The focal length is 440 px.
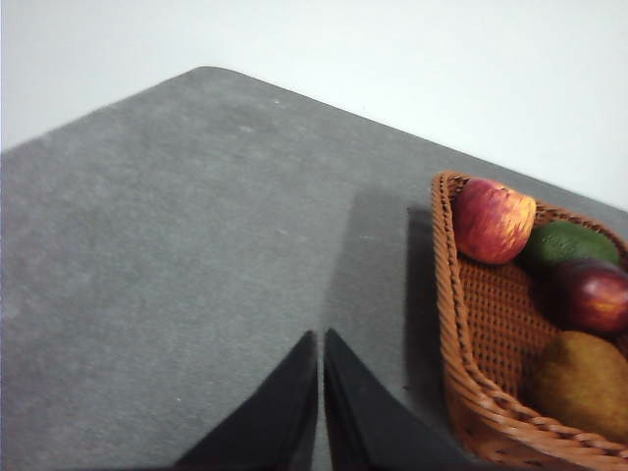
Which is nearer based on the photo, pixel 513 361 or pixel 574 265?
pixel 513 361

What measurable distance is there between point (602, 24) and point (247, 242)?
0.584 metres

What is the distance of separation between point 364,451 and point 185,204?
0.320 m

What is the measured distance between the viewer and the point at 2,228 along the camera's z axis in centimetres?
28.0

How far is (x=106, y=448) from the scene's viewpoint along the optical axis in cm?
19.4

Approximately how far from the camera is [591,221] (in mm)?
429

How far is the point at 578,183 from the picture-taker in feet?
2.338

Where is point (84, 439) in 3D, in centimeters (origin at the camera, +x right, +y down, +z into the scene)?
(-10.3, 8.8, 19.5)

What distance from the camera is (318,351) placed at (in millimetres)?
276

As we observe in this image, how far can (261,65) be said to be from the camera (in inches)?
27.10

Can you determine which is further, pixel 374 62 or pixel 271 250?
pixel 374 62

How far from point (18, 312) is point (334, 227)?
9.61 inches

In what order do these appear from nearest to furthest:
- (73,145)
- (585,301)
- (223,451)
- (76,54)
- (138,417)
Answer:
1. (223,451)
2. (138,417)
3. (585,301)
4. (73,145)
5. (76,54)

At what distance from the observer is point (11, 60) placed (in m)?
0.732

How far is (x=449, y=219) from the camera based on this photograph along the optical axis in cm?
34.7

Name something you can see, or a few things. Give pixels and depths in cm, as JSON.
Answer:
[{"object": "basket", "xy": [461, 373], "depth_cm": 21.2}, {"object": "brown-olive fruit", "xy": [579, 384], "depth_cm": 25.1}]

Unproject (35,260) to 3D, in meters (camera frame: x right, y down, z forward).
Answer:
(-0.171, 0.015, 0.268)

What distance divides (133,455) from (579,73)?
70.6 cm
